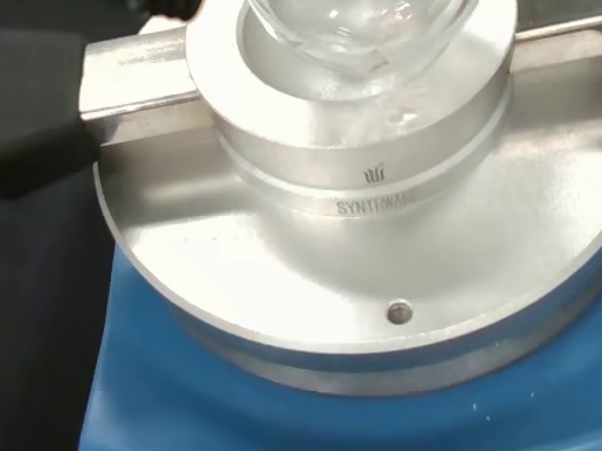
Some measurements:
What depth would a depth sensor at the camera report for the point at 534,401 in cm? Answer in JSON. -> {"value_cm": 19.7}
What depth would a depth sensor at the camera report for the point at 223,340 in cm? Answer in JSON. -> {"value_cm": 19.6}
What depth would a depth sensor at the camera report for the point at 119,394 in cm? Answer in JSON. -> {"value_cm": 21.6}
What depth would a depth sensor at the camera report for the point at 469,168 in cm? Answer in JSON. -> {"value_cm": 19.4}
